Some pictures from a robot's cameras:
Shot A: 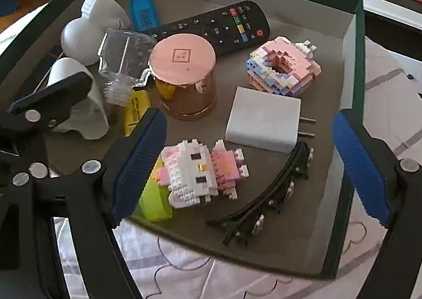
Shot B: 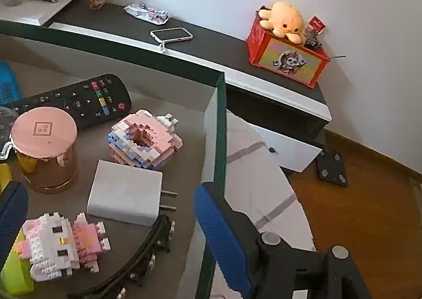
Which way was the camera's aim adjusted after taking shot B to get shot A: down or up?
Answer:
Down
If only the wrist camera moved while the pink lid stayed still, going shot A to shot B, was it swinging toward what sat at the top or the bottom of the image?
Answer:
The top
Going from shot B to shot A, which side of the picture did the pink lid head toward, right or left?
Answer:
Right
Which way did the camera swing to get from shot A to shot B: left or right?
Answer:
Right
